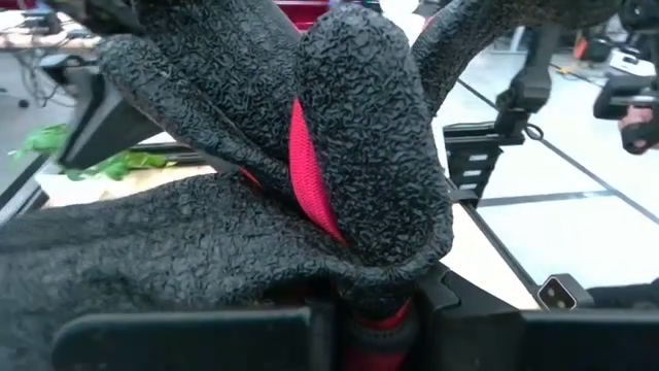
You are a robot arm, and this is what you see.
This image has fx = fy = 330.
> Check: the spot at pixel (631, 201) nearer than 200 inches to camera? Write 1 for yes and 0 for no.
1
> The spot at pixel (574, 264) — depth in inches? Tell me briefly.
Approximately 68.5 inches.
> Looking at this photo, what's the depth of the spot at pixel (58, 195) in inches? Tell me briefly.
Roughly 21.1 inches.
